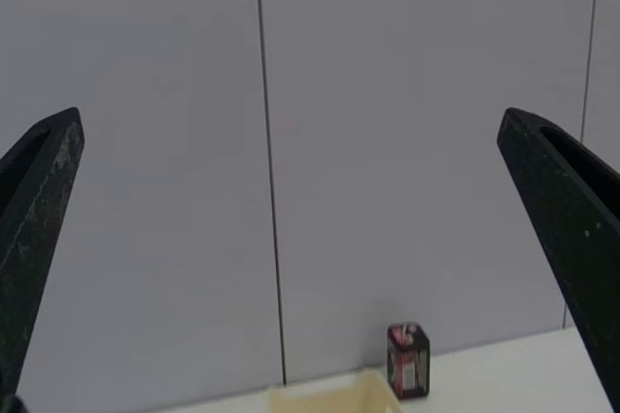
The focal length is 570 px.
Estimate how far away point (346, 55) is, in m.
0.611
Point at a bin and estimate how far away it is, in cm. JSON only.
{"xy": [337, 410], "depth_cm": 55.9}
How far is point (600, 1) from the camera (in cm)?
64.6
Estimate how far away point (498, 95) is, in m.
0.658
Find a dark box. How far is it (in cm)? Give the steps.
Position in the image: (409, 360)
Opposite edges: (408, 322), (408, 399)
Size in the image = 399 - 322 = 77 px
Real size ≈ 8.8 cm
Distance = focal length · real size / size in the image = 570 · 8.8 / 77 = 65.1 cm
